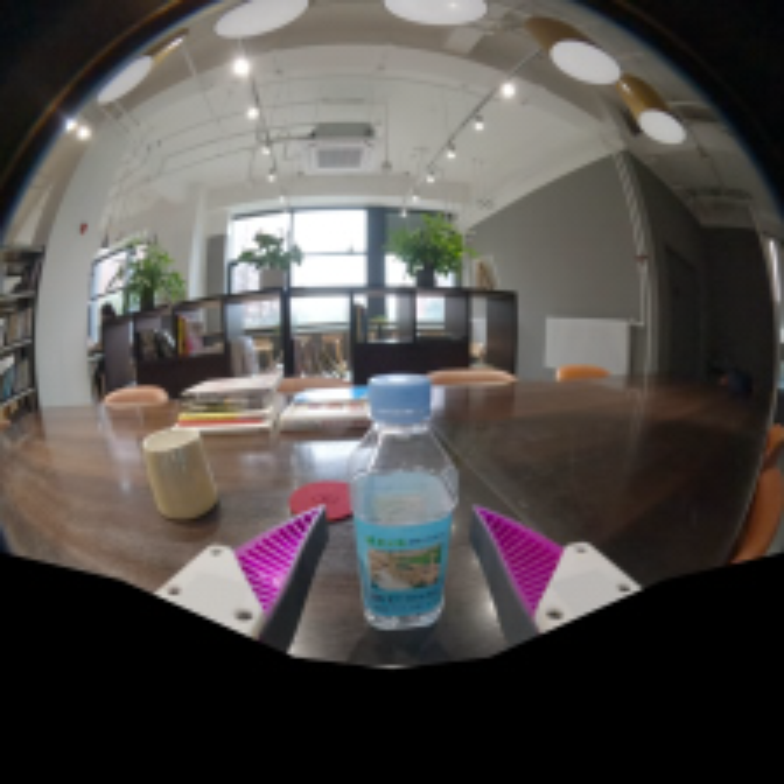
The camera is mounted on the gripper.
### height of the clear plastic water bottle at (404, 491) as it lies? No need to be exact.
7 inches

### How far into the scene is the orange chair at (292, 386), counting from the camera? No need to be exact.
39 inches

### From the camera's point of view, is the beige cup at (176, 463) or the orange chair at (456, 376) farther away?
The orange chair

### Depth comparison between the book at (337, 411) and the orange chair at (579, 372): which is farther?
The orange chair

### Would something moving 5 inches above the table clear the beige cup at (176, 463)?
Yes

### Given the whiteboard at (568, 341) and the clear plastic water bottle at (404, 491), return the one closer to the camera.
The clear plastic water bottle

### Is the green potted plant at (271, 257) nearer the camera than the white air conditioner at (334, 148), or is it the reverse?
The green potted plant

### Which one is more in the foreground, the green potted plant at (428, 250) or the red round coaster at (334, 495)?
The red round coaster

